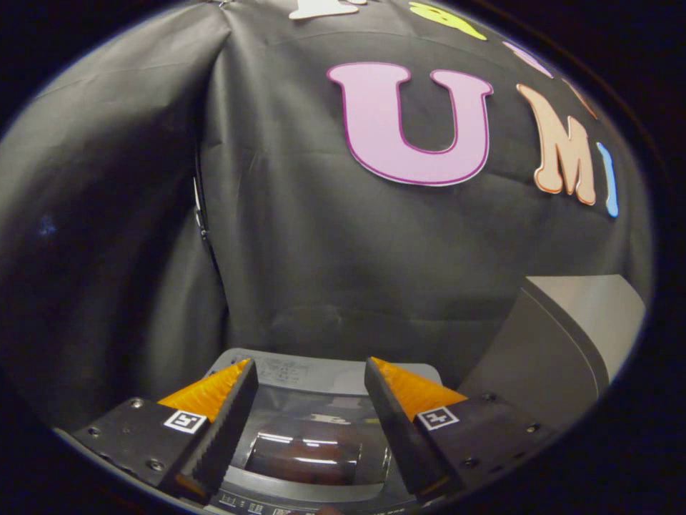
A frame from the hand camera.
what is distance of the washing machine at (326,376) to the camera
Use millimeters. 305 mm
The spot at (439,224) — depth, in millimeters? 412 mm
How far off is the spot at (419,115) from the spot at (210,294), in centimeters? 53.0 cm
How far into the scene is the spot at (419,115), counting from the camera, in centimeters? 32.2 cm
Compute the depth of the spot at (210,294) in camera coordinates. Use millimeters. 377 mm
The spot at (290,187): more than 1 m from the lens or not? No
